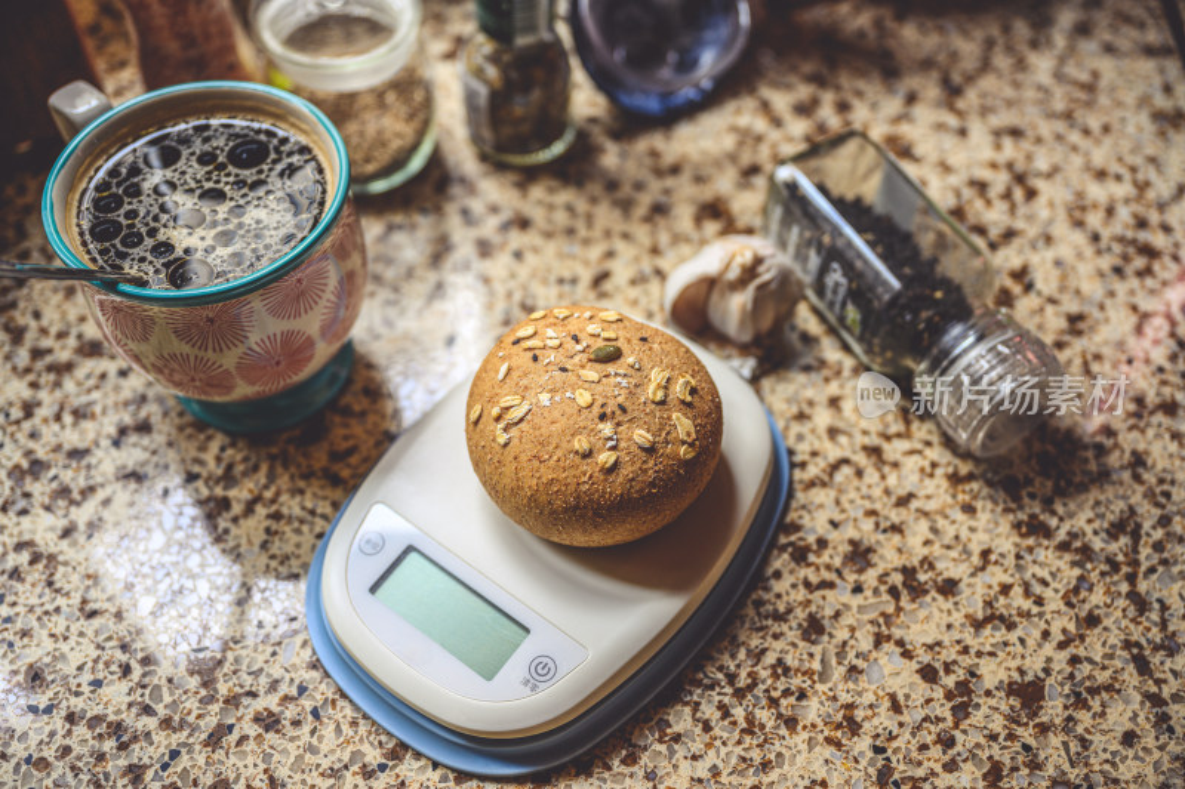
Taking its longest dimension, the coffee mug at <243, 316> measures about 135 millimetres.
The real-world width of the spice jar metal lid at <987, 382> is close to 47 millimetres.
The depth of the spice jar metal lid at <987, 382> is 479 millimetres.
